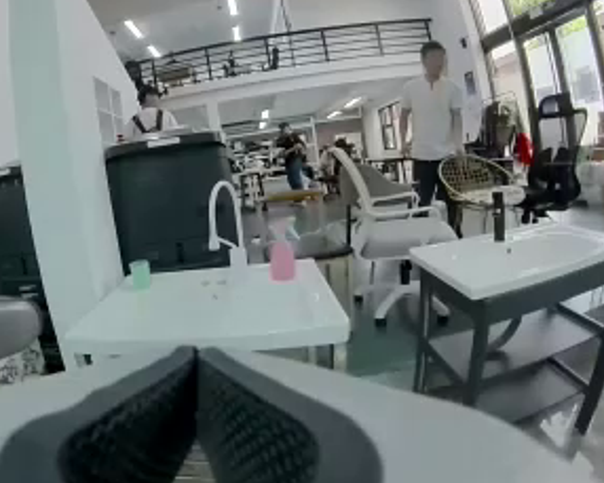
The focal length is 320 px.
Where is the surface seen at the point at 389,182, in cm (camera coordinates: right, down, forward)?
(53.1, -34.1, 196.7)

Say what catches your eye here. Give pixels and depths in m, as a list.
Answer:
- bottle (284,258): 1.071 m

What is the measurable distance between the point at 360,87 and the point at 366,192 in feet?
18.889

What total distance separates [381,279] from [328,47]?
5.711m

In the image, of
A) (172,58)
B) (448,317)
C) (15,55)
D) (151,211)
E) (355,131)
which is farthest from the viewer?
(355,131)

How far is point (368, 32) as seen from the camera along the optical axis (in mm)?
6041

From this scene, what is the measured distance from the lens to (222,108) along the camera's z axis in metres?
6.120

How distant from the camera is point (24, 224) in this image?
1055mm

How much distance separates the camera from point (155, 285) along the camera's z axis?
1.033 metres

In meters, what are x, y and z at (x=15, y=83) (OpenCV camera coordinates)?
(-0.911, -0.517, 0.674)

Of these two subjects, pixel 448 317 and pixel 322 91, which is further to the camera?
pixel 322 91

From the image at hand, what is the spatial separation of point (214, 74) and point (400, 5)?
431.0 centimetres

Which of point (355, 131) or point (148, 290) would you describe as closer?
point (148, 290)

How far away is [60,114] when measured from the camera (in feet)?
2.435

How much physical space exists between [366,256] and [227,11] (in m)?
6.293

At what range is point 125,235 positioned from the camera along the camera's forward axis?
1.147 metres

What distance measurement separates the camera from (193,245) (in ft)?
4.117

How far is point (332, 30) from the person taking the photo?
589.7 cm
